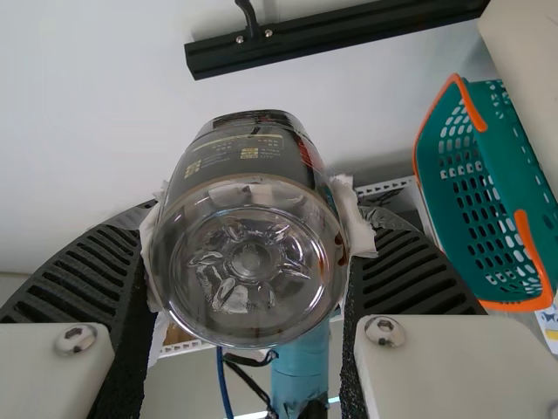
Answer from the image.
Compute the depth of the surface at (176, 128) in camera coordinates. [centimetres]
74.5

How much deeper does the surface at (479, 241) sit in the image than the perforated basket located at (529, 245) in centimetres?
24.5

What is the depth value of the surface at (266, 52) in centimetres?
52.6

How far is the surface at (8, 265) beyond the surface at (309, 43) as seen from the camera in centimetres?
100.5

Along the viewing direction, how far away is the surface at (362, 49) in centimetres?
62.1

